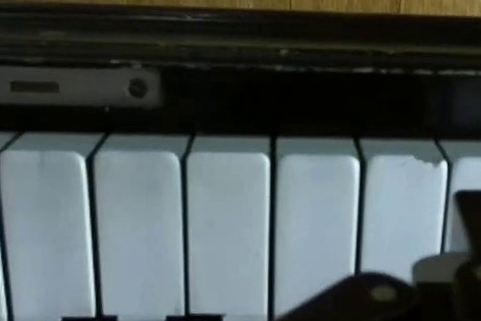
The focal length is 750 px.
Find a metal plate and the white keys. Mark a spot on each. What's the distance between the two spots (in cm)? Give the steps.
Metal plate: pixel (34, 86), depth ≈ 20.5 cm
White keys: pixel (315, 226), depth ≈ 20.4 cm
Gap across the image ≈ 8.6 cm
Depth gap = 20.5 - 20.4 = 0.1 cm
Straight-line distance = √(gap across the image² + depth gap²) = √(8.6² + 0.1²) = 8.6 cm
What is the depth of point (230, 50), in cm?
21.3
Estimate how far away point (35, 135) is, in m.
0.206
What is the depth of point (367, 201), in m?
0.203
